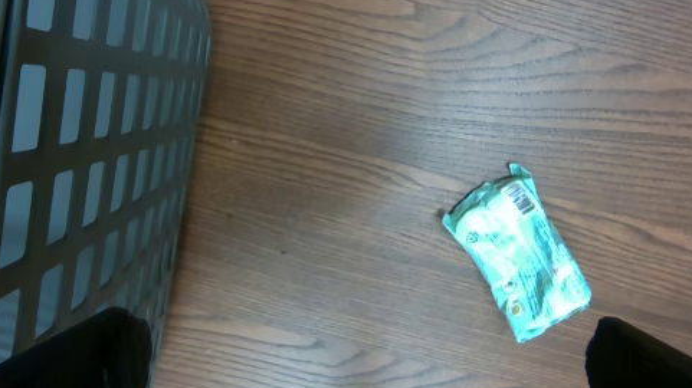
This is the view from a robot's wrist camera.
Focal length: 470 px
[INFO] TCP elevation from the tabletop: 28 centimetres
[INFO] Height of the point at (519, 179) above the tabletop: 2 centimetres
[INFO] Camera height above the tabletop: 37 centimetres
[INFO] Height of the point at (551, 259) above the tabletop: 3 centimetres
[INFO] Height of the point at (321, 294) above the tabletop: 0 centimetres
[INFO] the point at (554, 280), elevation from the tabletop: 4 centimetres
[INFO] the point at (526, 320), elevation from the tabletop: 3 centimetres
